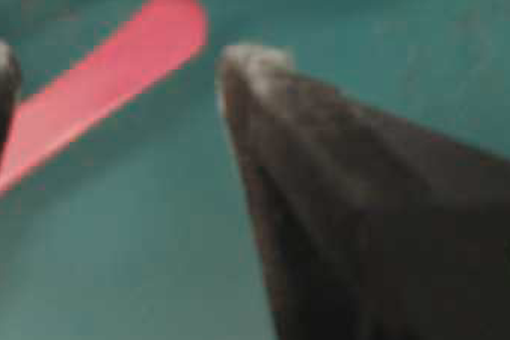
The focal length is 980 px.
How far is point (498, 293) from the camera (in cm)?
7.4
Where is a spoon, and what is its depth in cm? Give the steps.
Pixel: (98, 80)
Endpoints: (72, 67), (109, 113)
Span in the image = √((109 - 72)² + (113 - 67)²) = 59 px
True span ≈ 1.4 cm
Depth = focal length · true span / span in the image = 980 · 1.4 / 59 = 23.3 cm
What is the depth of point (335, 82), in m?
0.28
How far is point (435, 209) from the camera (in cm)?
8.4
